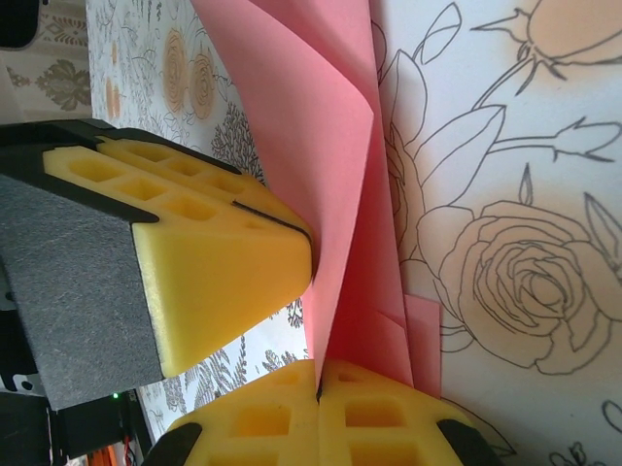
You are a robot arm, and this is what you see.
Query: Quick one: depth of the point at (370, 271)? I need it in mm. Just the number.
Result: 85
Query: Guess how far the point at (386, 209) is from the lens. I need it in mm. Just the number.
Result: 79
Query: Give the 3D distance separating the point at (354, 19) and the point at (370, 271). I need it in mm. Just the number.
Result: 54
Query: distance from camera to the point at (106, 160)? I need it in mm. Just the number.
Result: 90
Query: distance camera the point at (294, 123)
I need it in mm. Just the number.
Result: 97
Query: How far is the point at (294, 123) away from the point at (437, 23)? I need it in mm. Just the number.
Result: 42
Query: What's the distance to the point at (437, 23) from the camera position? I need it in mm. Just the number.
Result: 66
